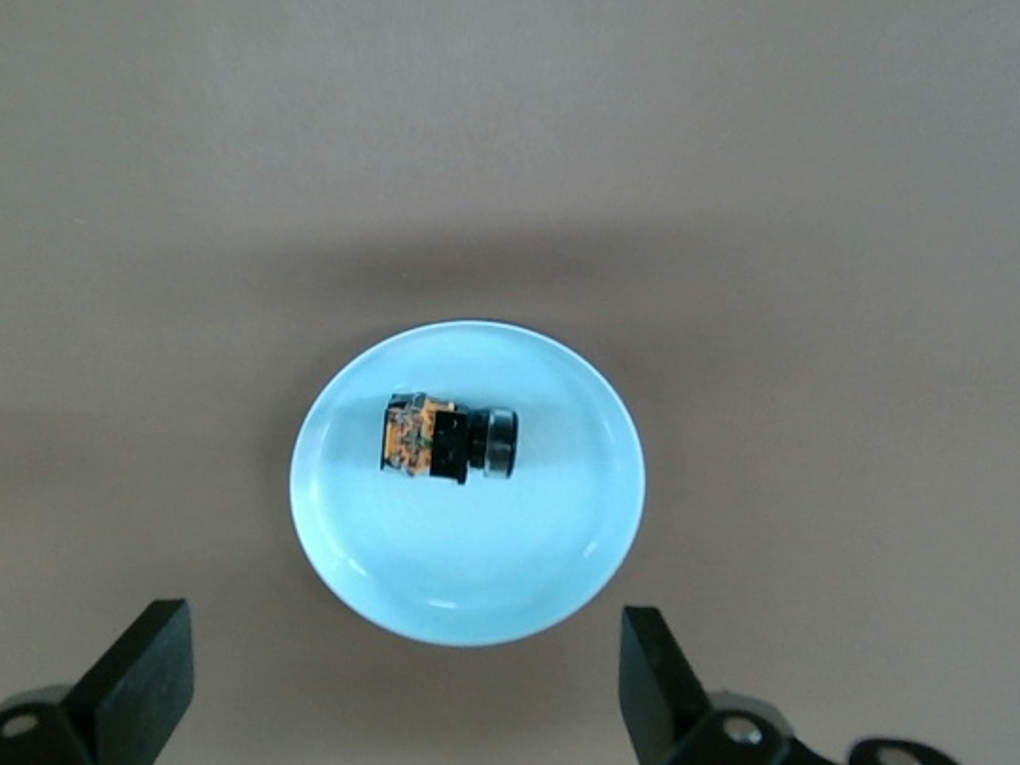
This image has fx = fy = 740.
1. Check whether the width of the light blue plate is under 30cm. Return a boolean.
true
